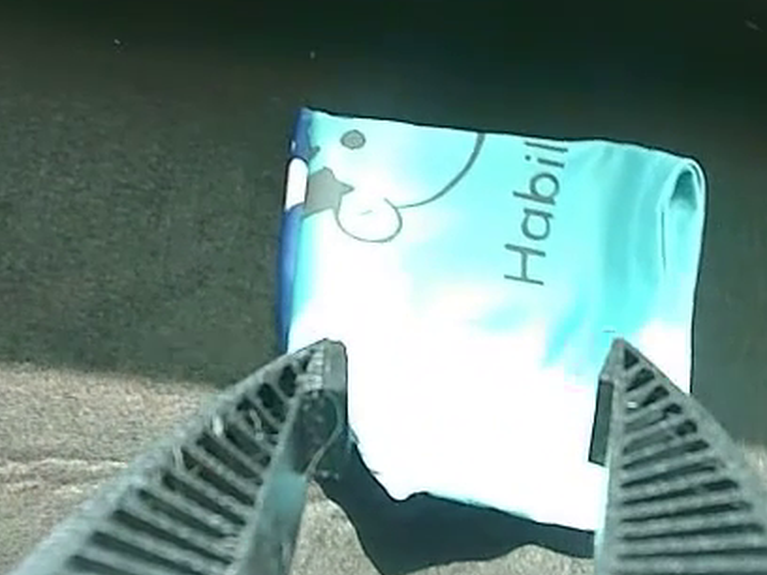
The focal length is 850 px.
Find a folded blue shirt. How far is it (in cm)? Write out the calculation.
Pixel: (508, 288)
Endpoints: (465, 561), (500, 134)
Span in the image = √((500 - 465)² + (561 - 134)²) = 428 px
Actual span ≈ 18.0 cm
Depth = focal length · actual span / span in the image = 850 · 18.0 / 428 = 35.7 cm
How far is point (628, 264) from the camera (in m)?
0.35
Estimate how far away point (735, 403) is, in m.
0.40
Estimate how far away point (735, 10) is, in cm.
48.6
